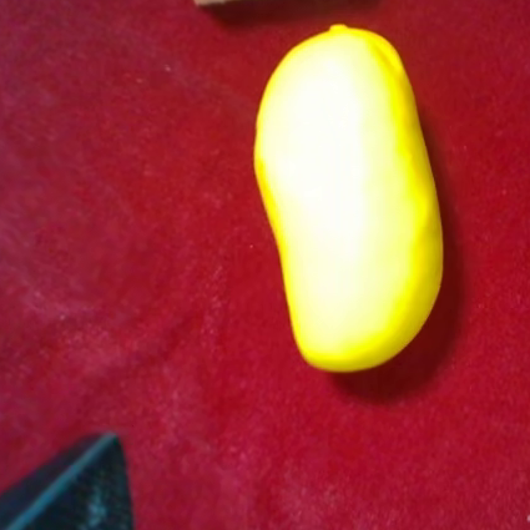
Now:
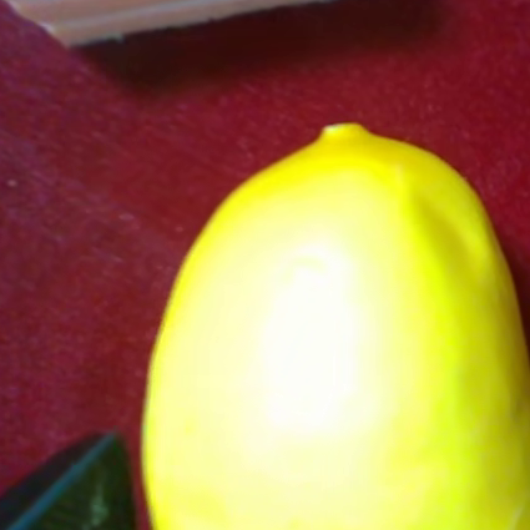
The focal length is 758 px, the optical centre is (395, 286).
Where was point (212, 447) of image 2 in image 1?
[294, 130]
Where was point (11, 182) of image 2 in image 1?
[166, 69]
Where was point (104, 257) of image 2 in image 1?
[212, 106]
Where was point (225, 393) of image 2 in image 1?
[299, 109]
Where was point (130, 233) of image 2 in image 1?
[226, 95]
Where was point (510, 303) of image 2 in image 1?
[412, 94]
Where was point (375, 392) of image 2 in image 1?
[360, 105]
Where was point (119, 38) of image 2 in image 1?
[222, 1]
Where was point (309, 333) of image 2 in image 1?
[333, 85]
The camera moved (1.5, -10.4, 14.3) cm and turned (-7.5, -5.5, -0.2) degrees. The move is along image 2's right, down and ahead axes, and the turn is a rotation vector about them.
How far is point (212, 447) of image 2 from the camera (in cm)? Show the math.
Same point in image 1: (294, 130)
Lens distortion: small
With the camera's turn undone = (294, 130) rotated by (7.5, 5.5, 0.2) degrees = (366, 25)
Shift in y = 25 - 447 = -422 px
Pixels from centre = 25 - 286 = -261 px
Depth = (focal length * move down - pixels from centre * move ahead) / shift = (758 * (-10.4) - (-261) * 14.3) / (-422) = (-7883.2 - (-3732.3)) / (-422) = -4150.9 / (-422) = 9.8 cm
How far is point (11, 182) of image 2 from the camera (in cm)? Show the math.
Same point in image 1: (166, 69)
Lens distortion: too large to triangulate
Estimated depth ≈ 15.1 cm
